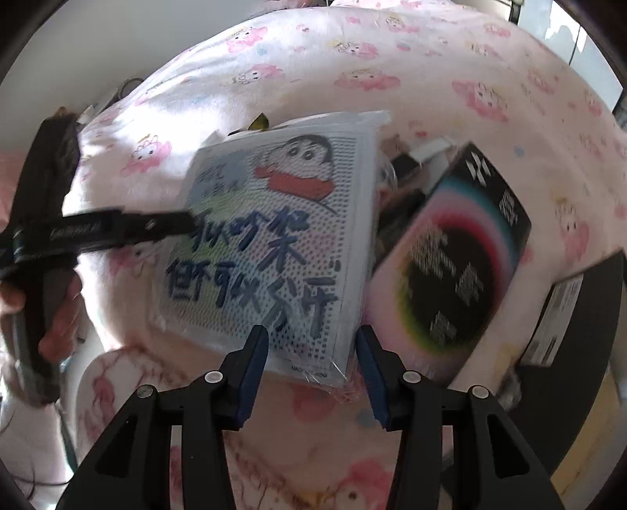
Can you tell if the spot at (467,272) is closer to the camera than the spot at (129,206)? Reply YES or NO. YES
I need the actual distance from the spot at (464,343) to the spot at (487,238), not the on-screen one. Answer in millimeters. Just the number. 80
Please tell me the depth of the spot at (285,371) as seen from the camera. Answer in millimeters. Just the number. 136
the depth at the spot at (315,388)? Answer in millimeters. Just the number. 166
